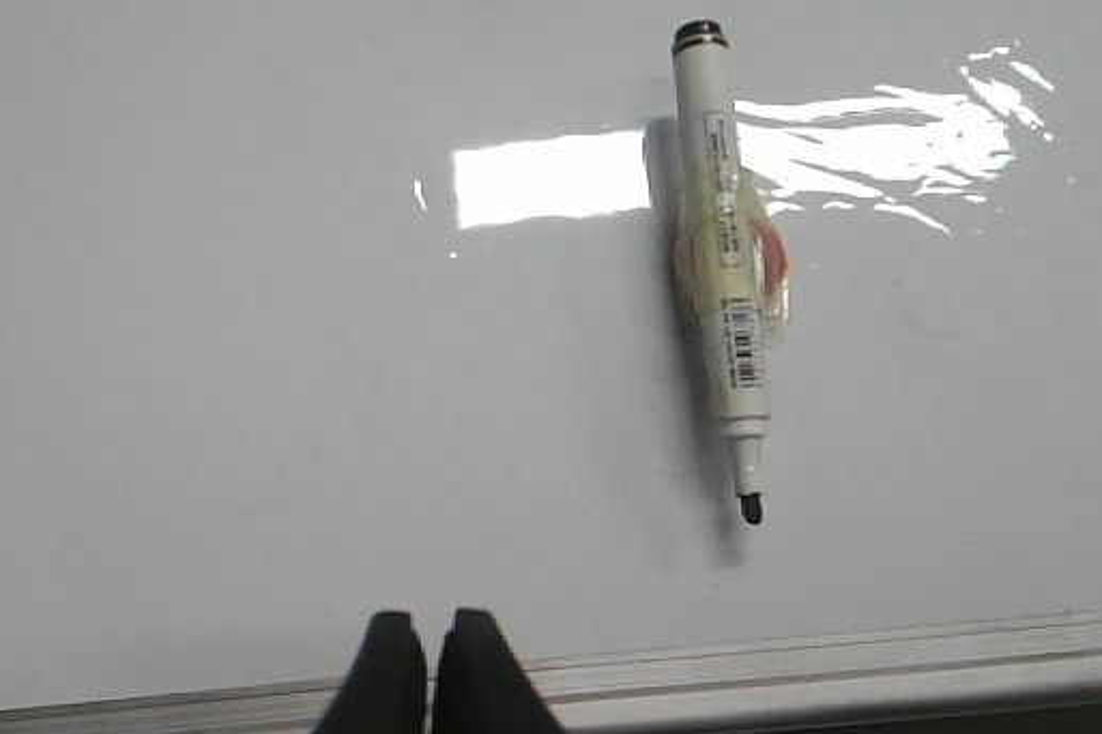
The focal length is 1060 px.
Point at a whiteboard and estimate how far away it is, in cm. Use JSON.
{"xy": [205, 305], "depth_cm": 30.4}
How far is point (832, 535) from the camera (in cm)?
28.0
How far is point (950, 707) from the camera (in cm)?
26.5
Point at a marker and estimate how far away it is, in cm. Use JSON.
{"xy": [720, 262], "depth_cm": 28.0}
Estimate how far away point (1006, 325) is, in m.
0.296
